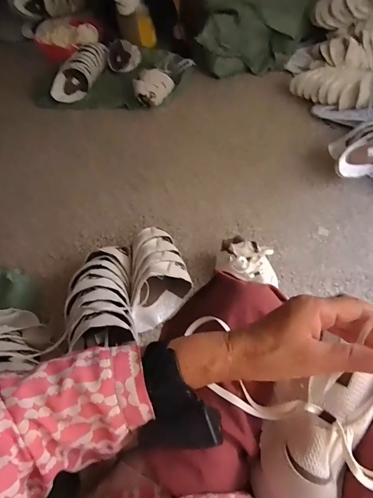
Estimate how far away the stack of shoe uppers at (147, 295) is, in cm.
88.0
